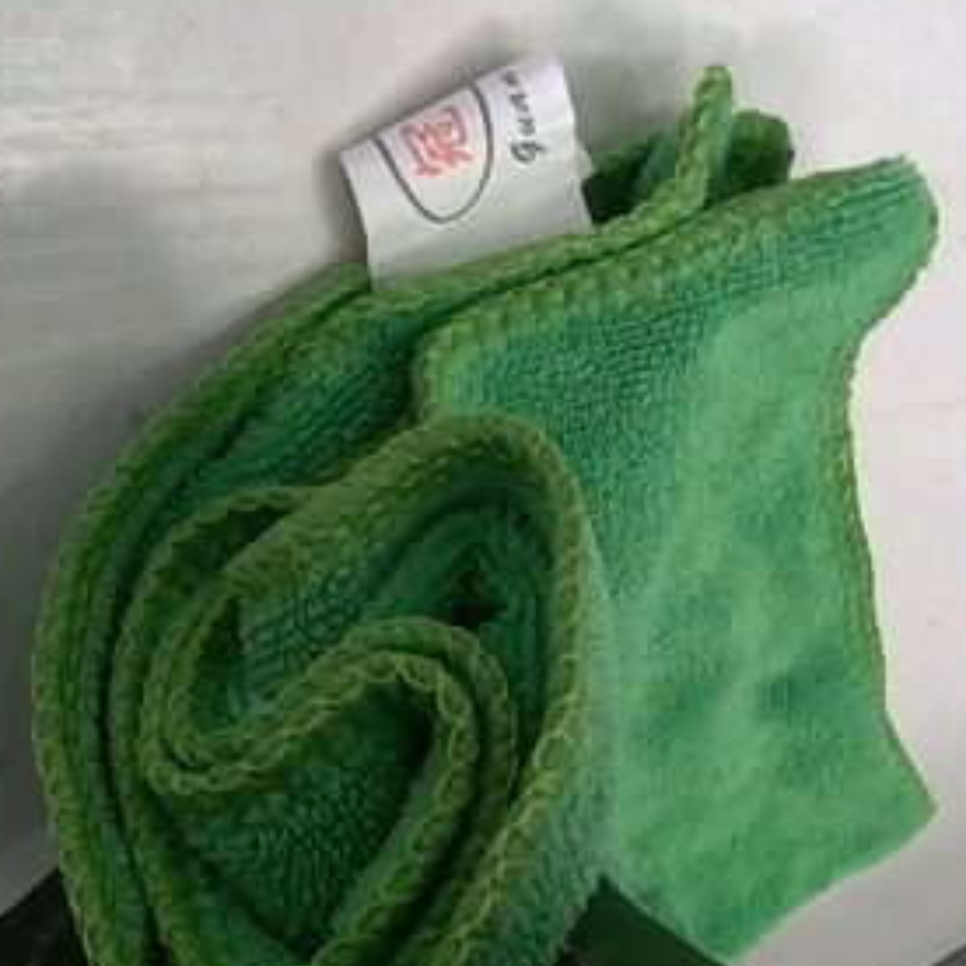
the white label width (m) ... 0.016
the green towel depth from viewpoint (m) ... 0.124
